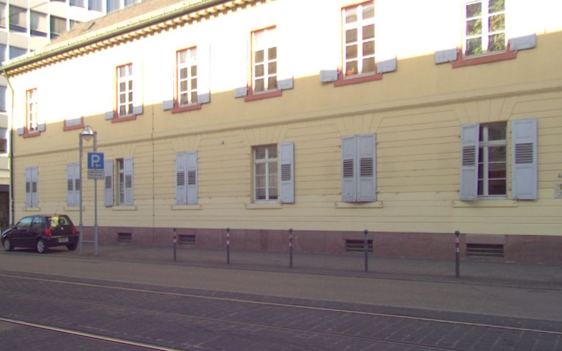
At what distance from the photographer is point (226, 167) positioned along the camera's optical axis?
19742 mm

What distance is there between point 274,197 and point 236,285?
10.1 metres

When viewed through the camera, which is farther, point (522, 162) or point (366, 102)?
point (366, 102)

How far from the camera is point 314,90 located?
18.1 metres

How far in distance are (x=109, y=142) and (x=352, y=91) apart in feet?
36.7

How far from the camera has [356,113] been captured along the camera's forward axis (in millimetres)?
17314

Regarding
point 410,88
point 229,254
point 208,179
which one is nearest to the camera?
point 410,88

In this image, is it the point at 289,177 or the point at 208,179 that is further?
the point at 208,179

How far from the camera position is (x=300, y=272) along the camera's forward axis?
13335mm

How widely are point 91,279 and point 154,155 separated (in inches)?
402

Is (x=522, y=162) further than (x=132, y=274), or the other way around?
(x=522, y=162)

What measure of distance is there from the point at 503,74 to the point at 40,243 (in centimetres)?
1600

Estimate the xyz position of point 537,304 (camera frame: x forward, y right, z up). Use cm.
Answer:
(894, 390, -195)

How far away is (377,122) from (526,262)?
546 centimetres

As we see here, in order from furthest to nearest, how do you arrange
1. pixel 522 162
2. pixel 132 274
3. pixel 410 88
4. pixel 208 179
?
1. pixel 208 179
2. pixel 410 88
3. pixel 522 162
4. pixel 132 274

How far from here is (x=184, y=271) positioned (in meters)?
13.8

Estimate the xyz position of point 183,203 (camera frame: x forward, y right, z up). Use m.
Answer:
(20.70, -3.84, -1.04)

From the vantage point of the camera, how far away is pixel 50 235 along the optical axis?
18950mm

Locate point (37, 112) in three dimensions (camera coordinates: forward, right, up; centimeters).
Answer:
(2589, -1233, 316)

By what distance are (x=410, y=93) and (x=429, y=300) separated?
856 centimetres

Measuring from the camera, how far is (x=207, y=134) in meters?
20.2

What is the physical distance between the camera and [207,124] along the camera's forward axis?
20.3m

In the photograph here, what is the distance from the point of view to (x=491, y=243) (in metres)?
15.3
